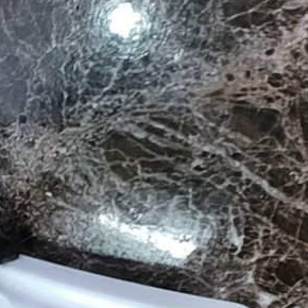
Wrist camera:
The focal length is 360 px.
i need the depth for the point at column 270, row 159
Looks like 0.094 m.
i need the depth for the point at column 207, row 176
Looks like 0.101 m.
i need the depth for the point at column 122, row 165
Looks like 0.110 m.
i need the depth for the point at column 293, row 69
Looks like 0.088 m.
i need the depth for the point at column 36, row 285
Looks like 0.109 m.
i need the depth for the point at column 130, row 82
Looks like 0.105 m.
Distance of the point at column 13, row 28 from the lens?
I'd estimate 0.117 m.
